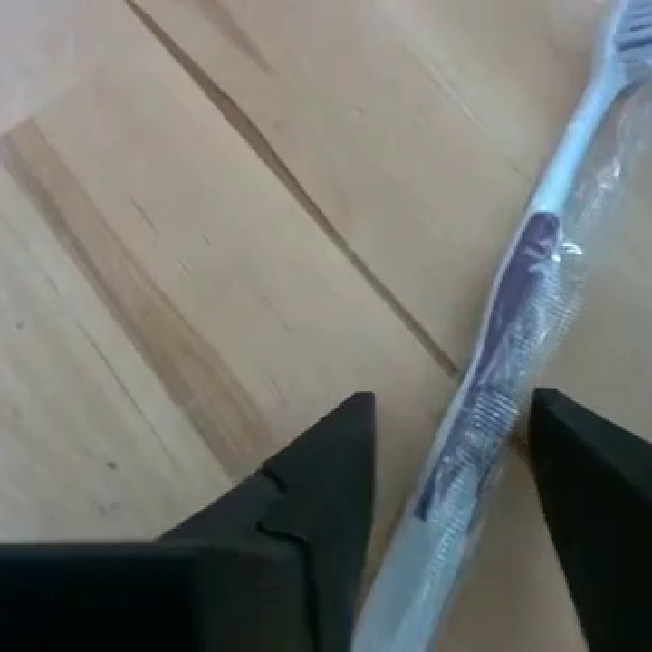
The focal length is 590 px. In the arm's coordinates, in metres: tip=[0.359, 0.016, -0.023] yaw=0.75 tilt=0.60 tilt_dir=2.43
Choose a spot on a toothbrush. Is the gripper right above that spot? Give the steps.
Toothbrush: at (643, 37)
Where the gripper would land: (467, 425)
Error right in the picture ≈ 0.034 m
Error up in the picture ≈ 0.071 m
Picture right, in the arm's axes = (cos(yaw), sin(yaw)) = (cos(0.75), sin(0.75)) = (0.732, 0.682)
Picture up, in the arm's axes = (-sin(yaw), cos(yaw)) = (-0.682, 0.732)
Move = error right × picture right + error up × picture up = 0.034 × (0.732, 0.682) + 0.071 × (-0.682, 0.732) = (-0.024, 0.075) m
Target = tip + move = (0.359, 0.016) + (-0.024, 0.075) = (0.335, 0.091) m
Length of the move = √((-0.024)² + 0.075²) = 0.079 m
Lined up (within 0.02 m)? 0.079 ≥ 0.02, so no
